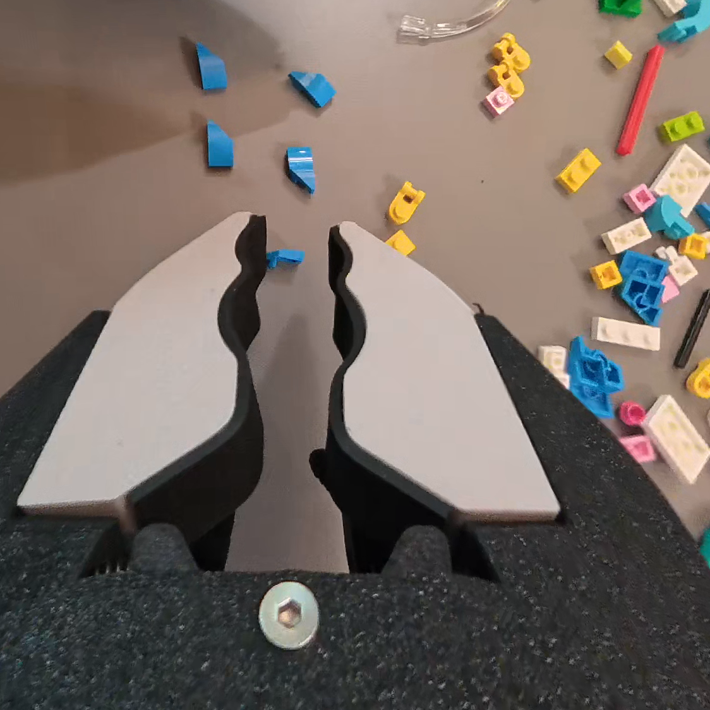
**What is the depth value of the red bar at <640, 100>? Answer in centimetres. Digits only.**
19.1

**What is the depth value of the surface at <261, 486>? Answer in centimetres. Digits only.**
16.3

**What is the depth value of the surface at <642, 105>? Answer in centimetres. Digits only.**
19.0

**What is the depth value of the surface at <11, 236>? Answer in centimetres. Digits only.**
13.8

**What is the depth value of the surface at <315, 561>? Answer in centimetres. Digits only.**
16.9

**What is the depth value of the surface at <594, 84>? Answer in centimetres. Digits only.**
19.0

